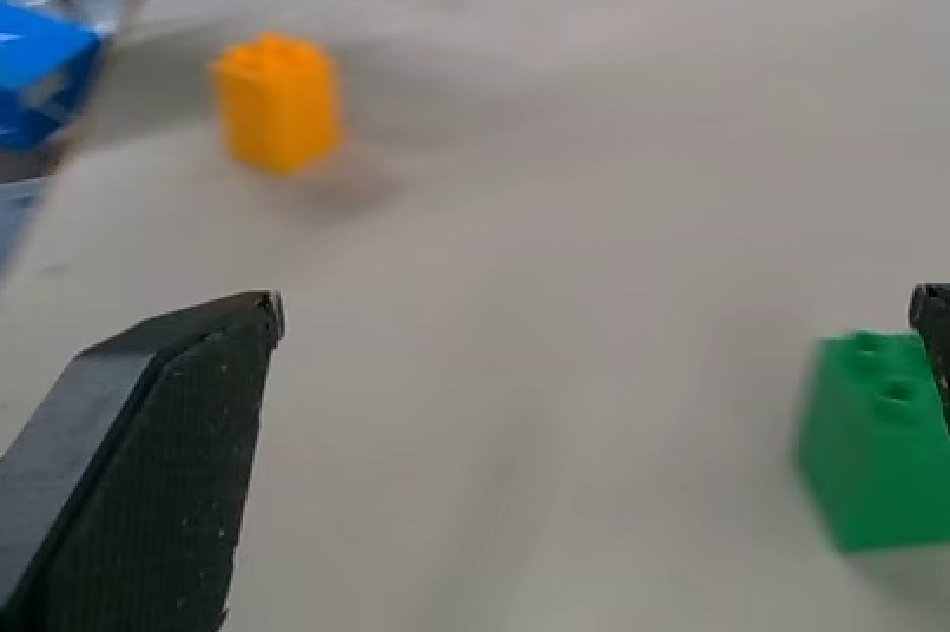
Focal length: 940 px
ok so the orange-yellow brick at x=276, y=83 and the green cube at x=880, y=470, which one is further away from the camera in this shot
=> orange-yellow brick
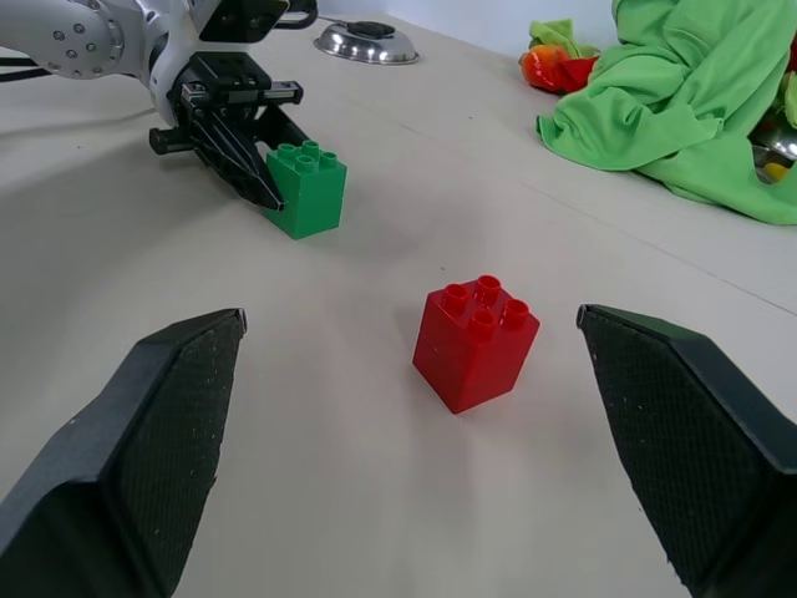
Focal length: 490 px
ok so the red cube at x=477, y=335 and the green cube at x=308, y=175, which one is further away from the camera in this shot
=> green cube
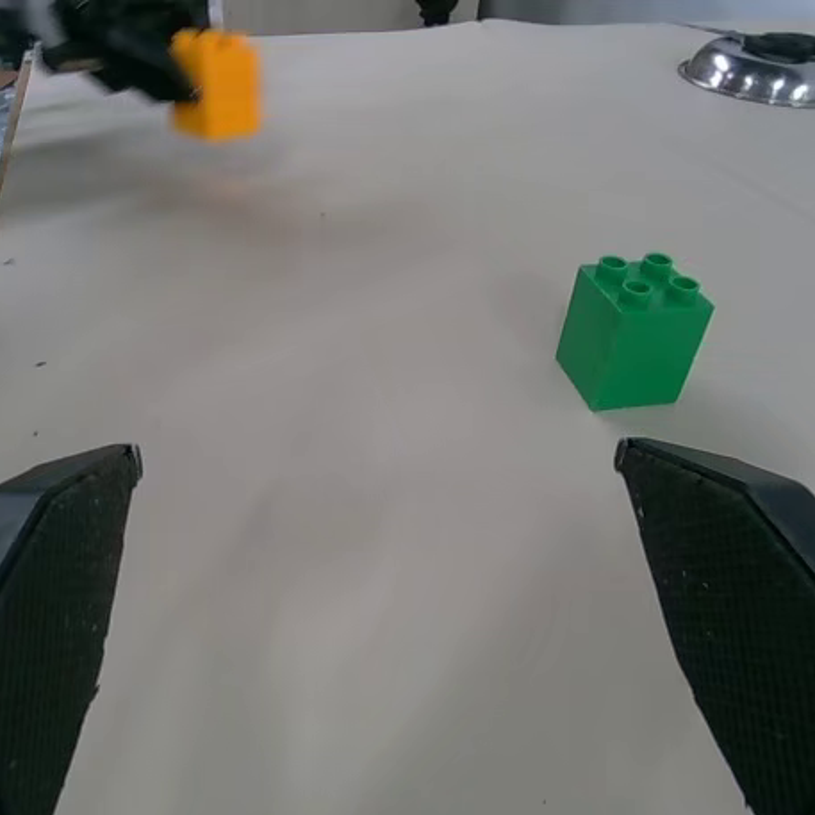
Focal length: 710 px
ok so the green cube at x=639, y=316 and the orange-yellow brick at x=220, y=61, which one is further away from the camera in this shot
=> orange-yellow brick
